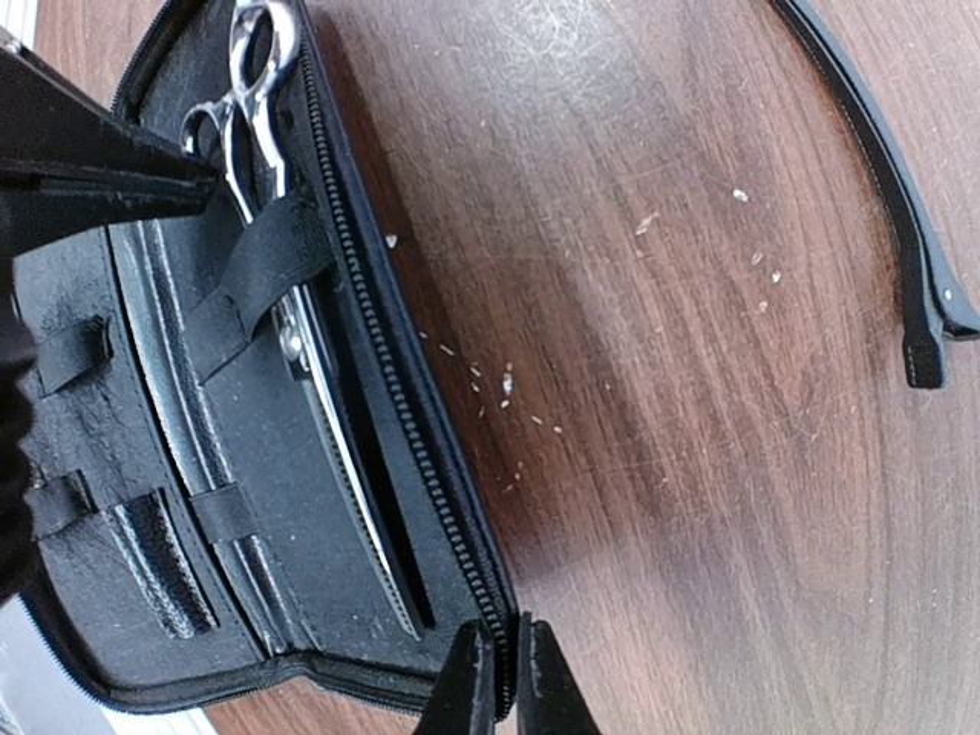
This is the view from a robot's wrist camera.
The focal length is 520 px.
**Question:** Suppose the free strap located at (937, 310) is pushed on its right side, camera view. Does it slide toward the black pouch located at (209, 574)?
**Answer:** Yes.

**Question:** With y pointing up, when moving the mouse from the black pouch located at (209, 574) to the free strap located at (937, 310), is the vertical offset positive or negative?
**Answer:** Positive.

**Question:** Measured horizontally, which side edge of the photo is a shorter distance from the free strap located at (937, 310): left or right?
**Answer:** Right.

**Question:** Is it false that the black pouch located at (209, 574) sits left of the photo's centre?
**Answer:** No.

